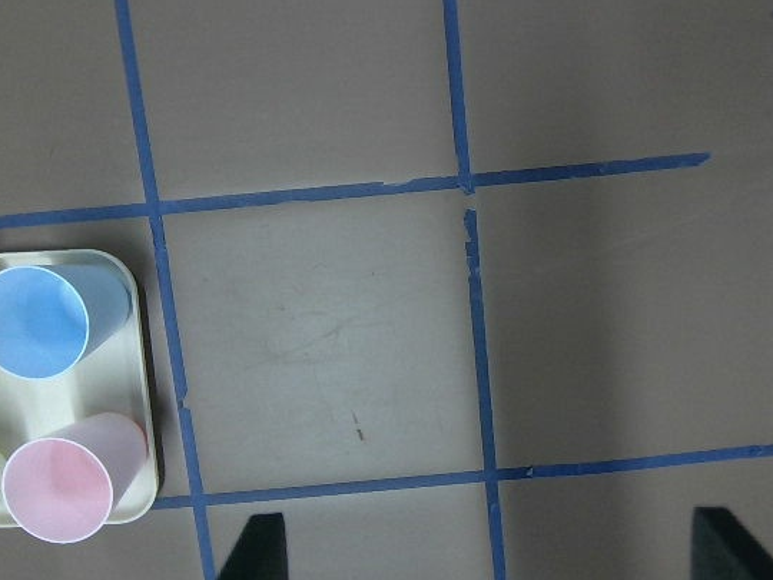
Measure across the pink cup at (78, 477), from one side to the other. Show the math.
Real size ≈ 7.3 cm
Edge pixels: (59, 431), (99, 527)
Size in pixels = √((99 − 59)² + (527 − 431)²) = 104 px
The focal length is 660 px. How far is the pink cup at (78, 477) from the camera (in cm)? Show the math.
Distance = focal length × real size / size in pixels = 660 × 7.3 / 104 = 46.3 cm
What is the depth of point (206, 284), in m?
0.518
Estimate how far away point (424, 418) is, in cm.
53.6
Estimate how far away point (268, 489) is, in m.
0.545
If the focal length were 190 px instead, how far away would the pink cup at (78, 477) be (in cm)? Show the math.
Distance = focal length × real size / size in pixels = 190 × 7.3 / 104 = 13.3 cm
